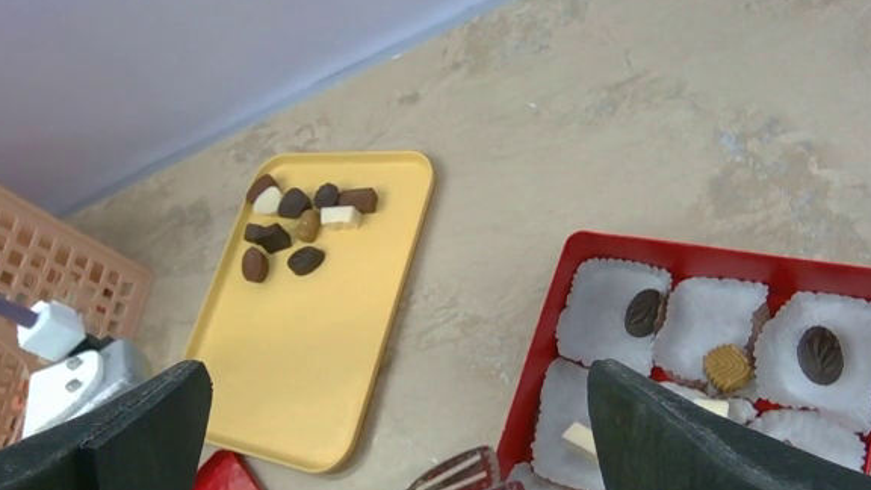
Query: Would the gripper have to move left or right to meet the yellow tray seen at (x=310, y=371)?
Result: Left
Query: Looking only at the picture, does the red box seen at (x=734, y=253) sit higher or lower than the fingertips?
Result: Higher
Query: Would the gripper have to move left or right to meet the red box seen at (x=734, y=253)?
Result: Right
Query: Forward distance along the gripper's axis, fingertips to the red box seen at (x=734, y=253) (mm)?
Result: ~211 millimeters
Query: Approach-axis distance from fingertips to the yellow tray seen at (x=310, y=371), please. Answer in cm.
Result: ~24.0 centimeters
